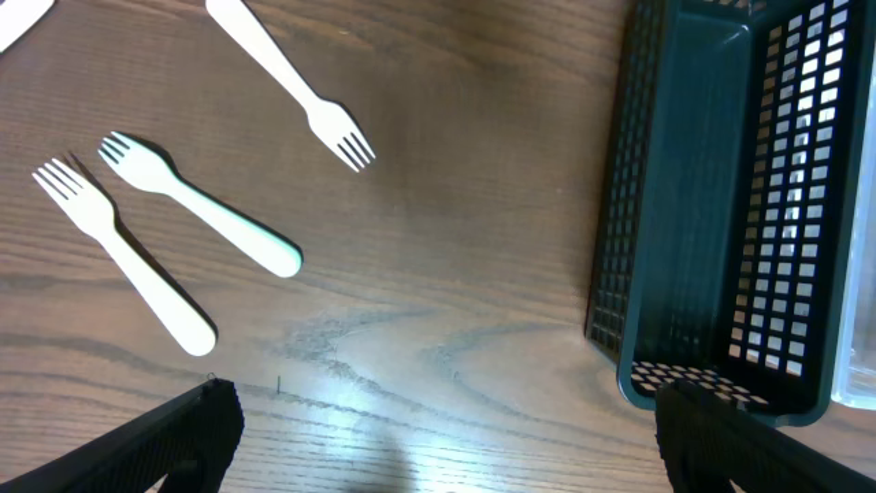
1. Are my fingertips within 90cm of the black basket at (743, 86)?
Yes
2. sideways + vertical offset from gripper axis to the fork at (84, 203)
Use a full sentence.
The in-plane displacement from the gripper axis to the fork at (84, 203) amounts to 24.4cm left and 3.3cm down.
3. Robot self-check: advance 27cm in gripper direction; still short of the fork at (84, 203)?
No
